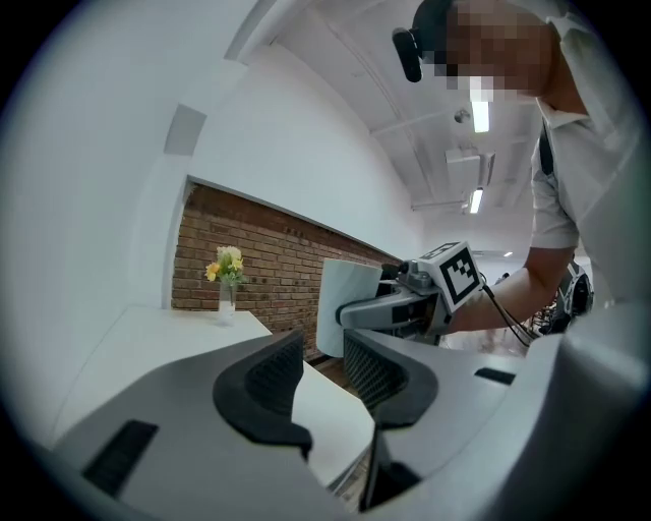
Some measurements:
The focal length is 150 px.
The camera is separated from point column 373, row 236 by 1839 mm.
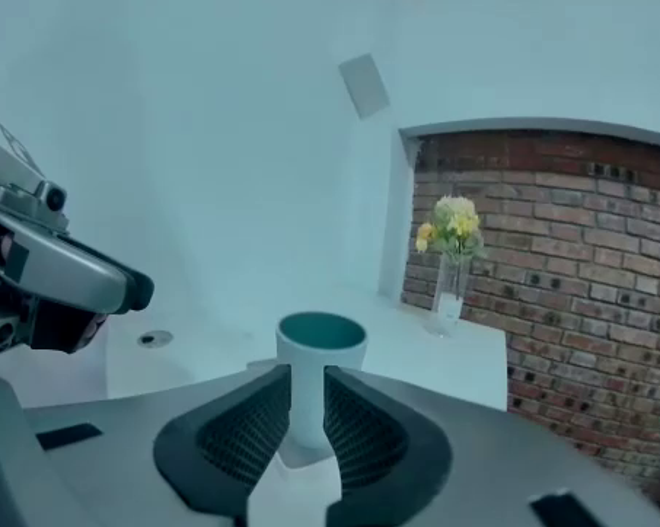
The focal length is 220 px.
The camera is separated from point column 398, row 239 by 881 mm.
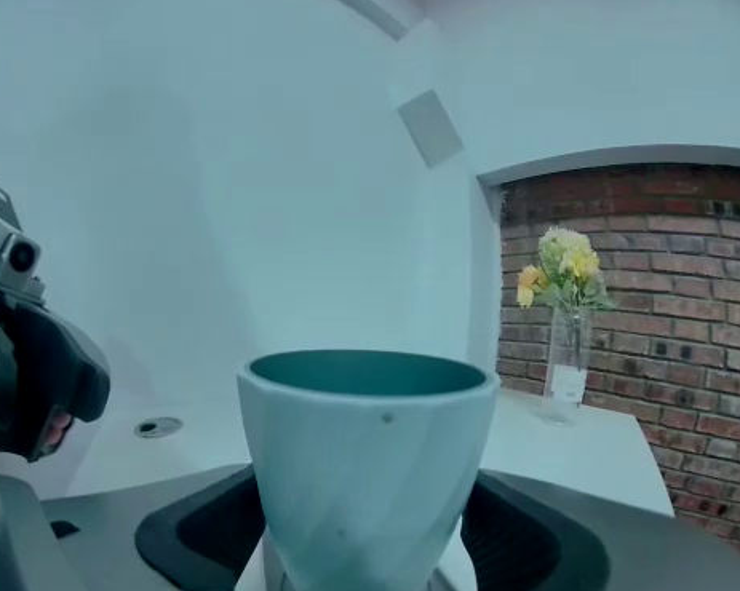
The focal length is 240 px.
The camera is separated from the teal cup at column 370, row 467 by 40 mm.
